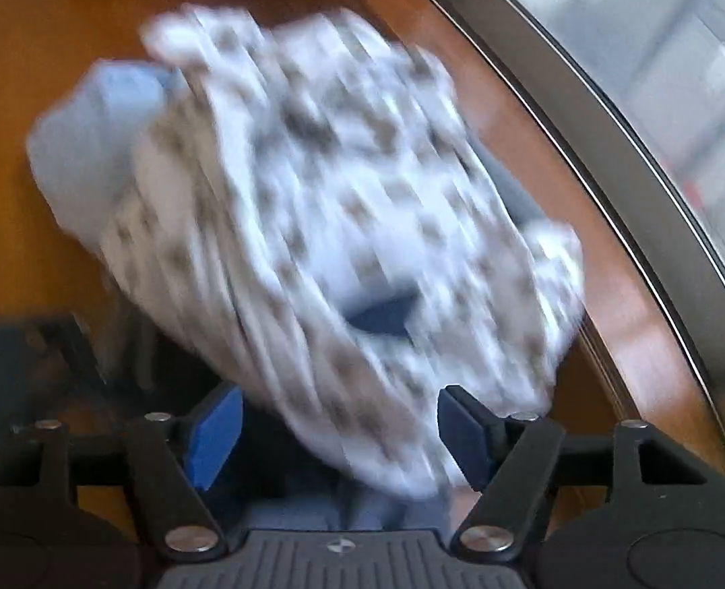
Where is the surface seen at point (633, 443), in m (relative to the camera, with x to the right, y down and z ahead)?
(0.051, 0.028, 0.081)

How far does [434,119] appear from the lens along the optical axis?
9.98 inches

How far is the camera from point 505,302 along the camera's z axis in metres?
0.287

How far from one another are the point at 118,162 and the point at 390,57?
17.9 centimetres

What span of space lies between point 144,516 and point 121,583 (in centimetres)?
1.6

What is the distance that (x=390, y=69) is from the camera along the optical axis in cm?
23.9

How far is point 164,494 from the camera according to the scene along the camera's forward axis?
0.067m

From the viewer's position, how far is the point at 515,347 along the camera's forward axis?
28.7cm

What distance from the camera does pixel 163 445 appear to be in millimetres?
81

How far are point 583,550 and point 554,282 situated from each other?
28.6 centimetres

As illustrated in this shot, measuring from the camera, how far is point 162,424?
0.295ft

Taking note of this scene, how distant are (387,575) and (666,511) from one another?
4.2 centimetres

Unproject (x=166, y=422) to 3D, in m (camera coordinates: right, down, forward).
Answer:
(-0.038, 0.026, 0.092)

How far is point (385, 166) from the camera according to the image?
0.248 metres

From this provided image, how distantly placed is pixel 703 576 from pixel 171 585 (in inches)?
2.53

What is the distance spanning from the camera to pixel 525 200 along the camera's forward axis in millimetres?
358

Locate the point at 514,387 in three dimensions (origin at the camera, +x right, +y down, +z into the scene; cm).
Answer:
(8.9, 5.4, 28.2)
